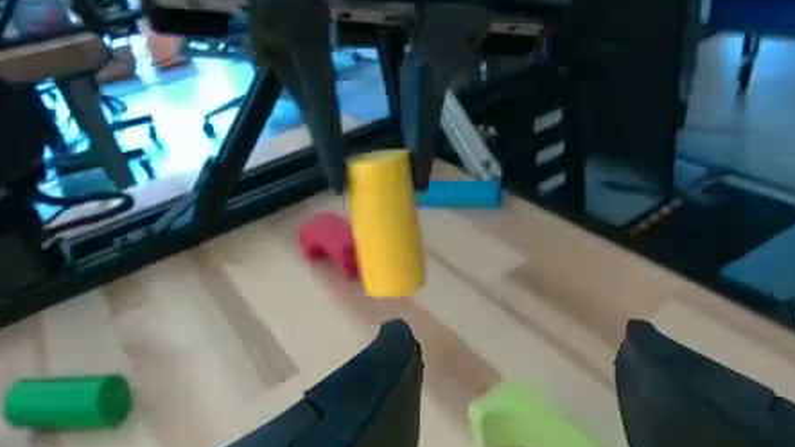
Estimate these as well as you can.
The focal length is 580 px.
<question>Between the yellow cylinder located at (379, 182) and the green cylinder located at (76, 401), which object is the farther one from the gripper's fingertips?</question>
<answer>green cylinder</answer>
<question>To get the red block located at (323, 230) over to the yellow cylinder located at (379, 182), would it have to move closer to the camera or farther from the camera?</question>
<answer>closer</answer>
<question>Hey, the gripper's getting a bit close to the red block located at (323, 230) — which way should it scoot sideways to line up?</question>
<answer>left</answer>
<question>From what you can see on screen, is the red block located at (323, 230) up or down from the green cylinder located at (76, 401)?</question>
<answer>up</answer>
